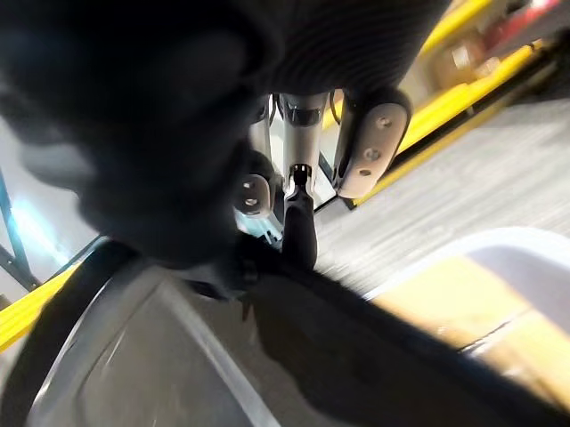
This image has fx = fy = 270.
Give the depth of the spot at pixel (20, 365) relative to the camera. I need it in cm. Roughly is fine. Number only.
10
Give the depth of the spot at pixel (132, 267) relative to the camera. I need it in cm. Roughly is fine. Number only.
9
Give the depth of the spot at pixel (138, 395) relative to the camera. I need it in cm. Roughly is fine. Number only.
10
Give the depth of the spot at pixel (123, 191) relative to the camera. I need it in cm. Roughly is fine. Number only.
5
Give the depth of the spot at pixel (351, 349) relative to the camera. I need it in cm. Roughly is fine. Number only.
7
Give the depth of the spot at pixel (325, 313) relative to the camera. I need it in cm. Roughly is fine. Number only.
7
